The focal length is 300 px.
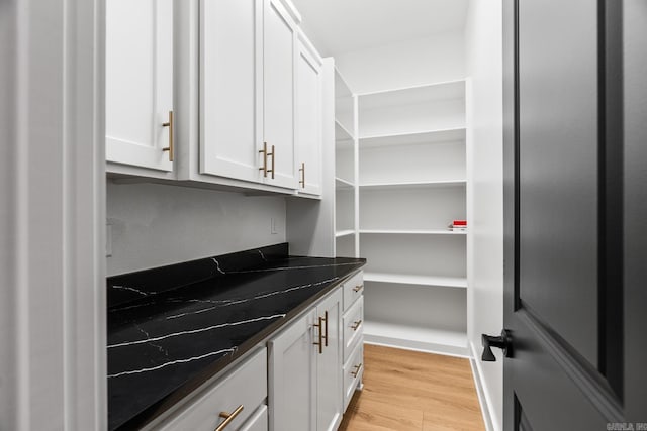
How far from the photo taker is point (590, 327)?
0.41 m

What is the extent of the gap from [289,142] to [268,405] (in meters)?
1.31

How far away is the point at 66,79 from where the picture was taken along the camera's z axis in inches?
12.5

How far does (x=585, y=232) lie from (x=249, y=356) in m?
0.79

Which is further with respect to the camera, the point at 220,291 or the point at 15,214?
the point at 220,291

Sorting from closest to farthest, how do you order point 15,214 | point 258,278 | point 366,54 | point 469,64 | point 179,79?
point 15,214, point 179,79, point 258,278, point 469,64, point 366,54

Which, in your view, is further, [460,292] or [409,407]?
[460,292]

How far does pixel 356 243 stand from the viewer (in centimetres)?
288

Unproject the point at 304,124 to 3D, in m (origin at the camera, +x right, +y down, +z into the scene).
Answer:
(-0.12, -0.60, 2.02)

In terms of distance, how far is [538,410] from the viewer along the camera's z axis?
21.9 inches

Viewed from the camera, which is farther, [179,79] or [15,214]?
[179,79]

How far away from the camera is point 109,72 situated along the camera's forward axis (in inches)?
31.5

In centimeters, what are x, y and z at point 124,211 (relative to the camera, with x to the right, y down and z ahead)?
(-75, -2, 115)

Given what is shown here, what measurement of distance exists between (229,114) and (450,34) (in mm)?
2563

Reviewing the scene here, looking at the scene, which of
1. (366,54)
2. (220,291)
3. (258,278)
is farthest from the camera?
(366,54)

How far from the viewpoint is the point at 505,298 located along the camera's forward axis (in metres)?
0.81

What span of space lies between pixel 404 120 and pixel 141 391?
2.98 meters

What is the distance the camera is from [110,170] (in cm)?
82

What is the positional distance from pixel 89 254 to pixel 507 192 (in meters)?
0.86

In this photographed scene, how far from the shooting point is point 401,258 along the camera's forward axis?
9.89ft

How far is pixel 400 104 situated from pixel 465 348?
2.31 m

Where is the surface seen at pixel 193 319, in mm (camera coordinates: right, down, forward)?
(-411, 330, 961)

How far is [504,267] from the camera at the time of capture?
82 centimetres
